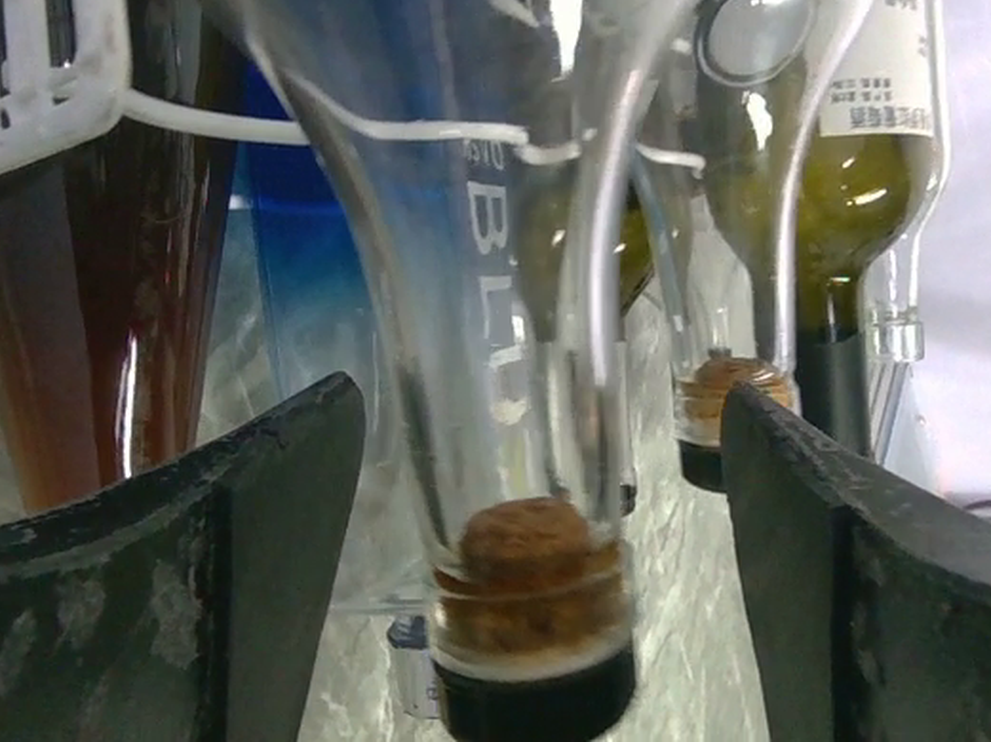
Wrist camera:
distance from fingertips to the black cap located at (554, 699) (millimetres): 57
